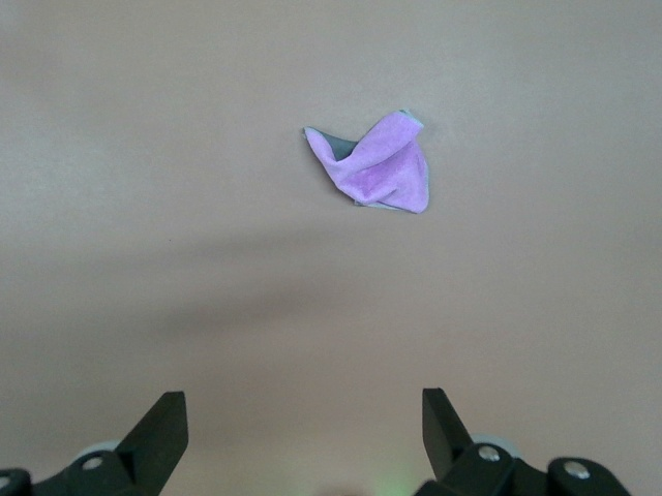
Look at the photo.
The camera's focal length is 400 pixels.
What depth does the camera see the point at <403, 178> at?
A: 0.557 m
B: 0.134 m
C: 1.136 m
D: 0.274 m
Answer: A
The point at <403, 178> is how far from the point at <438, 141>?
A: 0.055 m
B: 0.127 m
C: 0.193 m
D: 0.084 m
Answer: D
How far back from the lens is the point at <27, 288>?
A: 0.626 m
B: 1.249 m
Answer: A
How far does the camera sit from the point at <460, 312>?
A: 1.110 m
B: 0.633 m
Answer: B
